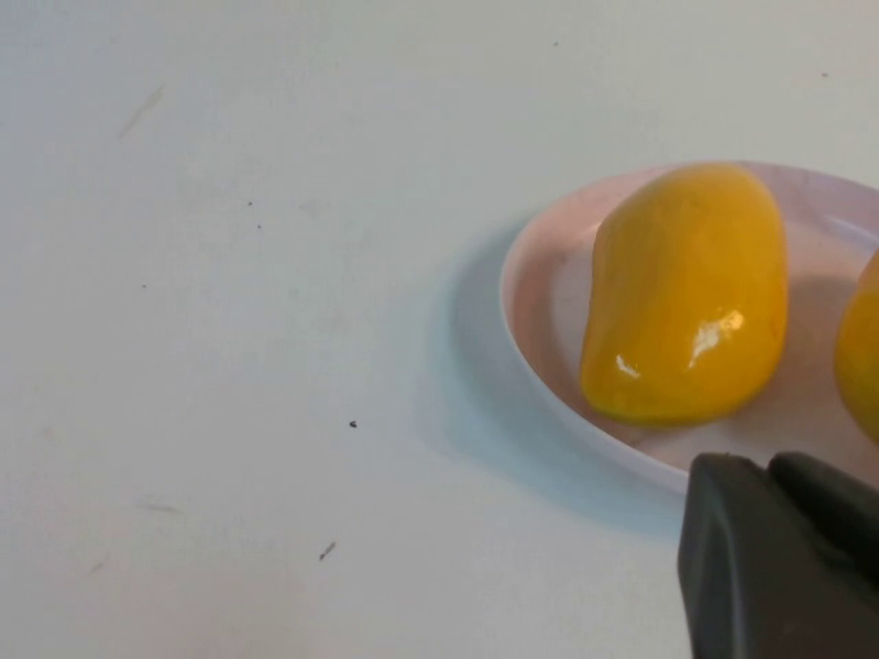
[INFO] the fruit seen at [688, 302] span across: 6.1 cm
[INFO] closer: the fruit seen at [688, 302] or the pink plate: The fruit
